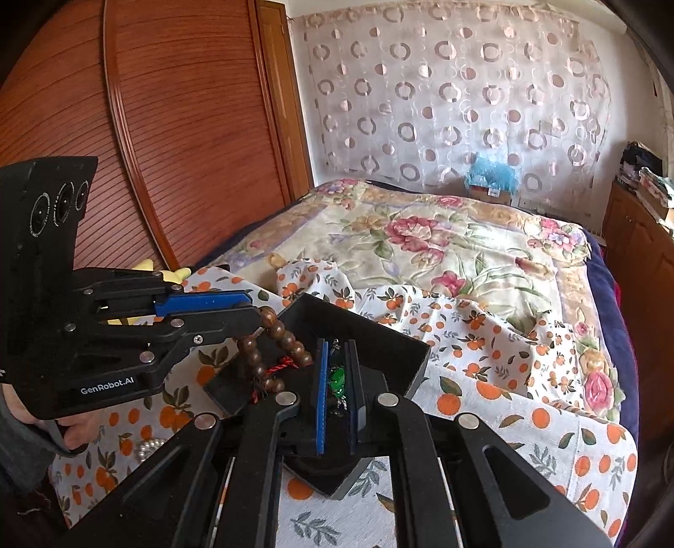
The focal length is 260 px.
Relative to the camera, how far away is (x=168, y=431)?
194 mm

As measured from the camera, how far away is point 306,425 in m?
0.071

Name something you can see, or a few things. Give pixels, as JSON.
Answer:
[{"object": "green pendant", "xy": [337, 377]}, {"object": "red cord", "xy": [278, 367]}]

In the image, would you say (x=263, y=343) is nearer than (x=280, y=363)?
Yes

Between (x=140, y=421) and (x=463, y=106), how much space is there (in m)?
2.049

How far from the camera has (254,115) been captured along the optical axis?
95.2 centimetres

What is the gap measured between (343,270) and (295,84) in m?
1.880

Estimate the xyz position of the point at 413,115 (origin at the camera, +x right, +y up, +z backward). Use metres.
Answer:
(0.554, 1.200, -1.498)

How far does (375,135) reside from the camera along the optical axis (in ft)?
5.726

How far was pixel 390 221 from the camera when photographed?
3.461 ft

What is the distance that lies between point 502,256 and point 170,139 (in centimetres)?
124.5

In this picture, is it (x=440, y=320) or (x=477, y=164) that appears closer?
(x=440, y=320)

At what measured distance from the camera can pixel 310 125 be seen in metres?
1.928

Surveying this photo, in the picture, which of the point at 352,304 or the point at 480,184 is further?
the point at 480,184

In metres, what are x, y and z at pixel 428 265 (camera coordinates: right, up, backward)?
(0.293, 0.059, -0.784)

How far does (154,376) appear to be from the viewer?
83mm

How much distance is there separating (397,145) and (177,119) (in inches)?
60.82

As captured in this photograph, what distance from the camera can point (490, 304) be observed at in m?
0.618
